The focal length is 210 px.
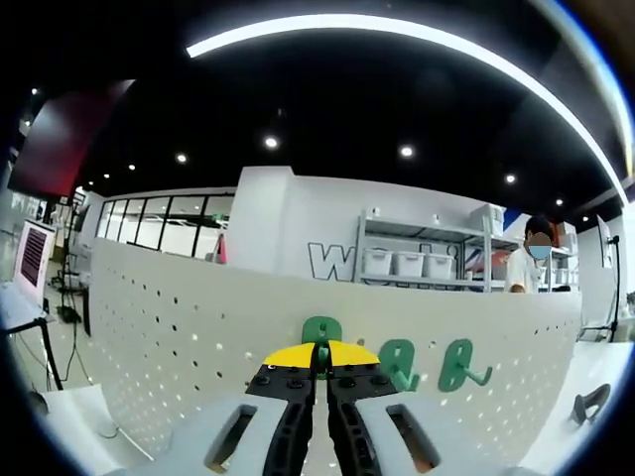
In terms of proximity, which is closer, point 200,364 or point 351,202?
point 200,364

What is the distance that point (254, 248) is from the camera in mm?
2463

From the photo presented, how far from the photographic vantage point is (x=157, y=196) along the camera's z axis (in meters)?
3.718

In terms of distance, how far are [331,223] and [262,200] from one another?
0.942m

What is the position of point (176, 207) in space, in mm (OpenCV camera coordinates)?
(-3004, -786, 3561)

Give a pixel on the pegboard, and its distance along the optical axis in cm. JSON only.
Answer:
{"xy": [179, 337], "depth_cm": 13.9}

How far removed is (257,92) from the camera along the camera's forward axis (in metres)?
1.857

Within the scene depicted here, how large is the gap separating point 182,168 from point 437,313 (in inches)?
175.65

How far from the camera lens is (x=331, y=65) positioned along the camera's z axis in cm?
147.7

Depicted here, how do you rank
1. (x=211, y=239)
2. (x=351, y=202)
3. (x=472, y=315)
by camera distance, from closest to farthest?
(x=472, y=315), (x=351, y=202), (x=211, y=239)

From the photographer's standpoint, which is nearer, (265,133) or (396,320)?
(396,320)

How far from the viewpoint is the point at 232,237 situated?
251.1cm

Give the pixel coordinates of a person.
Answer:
(524, 268)

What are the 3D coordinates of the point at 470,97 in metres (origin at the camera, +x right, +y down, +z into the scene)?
(1.556, -1.537, 1.333)

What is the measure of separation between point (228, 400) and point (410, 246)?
9.008ft

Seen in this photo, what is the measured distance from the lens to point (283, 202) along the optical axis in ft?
8.446

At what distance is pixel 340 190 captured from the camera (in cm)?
276.4

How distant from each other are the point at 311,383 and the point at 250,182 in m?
2.905

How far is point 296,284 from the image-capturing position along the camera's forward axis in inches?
5.41

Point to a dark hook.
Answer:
[590,402]
